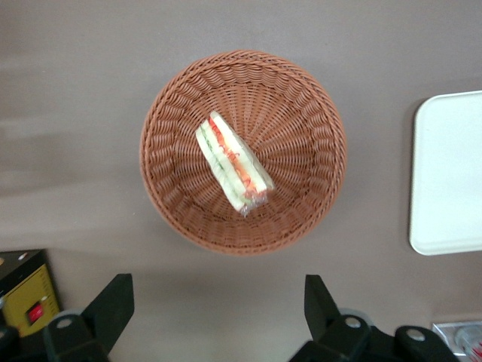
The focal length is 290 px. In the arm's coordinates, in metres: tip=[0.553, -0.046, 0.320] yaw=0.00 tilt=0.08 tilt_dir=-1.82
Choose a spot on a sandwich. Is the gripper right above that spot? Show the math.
Sandwich: pixel (233, 161)
Spot straight below the gripper: (235, 188)
Gap right in the picture: about -0.003 m
Gap up in the picture: about 0.029 m
Picture right, in the arm's axes = (cos(yaw), sin(yaw)) = (cos(0.00), sin(0.00)) = (1.000, 0.000)
Picture up, in the arm's axes = (-sin(yaw), cos(yaw)) = (0.000, 1.000)
Move = gap right * picture right + gap up * picture up = -0.003 * (1.000, 0.000) + 0.029 * (0.000, 1.000) = (-0.003, 0.029) m
New position = tip + move = (0.553, -0.046) + (-0.003, 0.029) = (0.550, -0.017) m
Length of the move = sqrt((-0.003)^2 + 0.029^2) = 0.029 m
Lined up (within 0.02 m)? 0.029 >= 0.02, so no
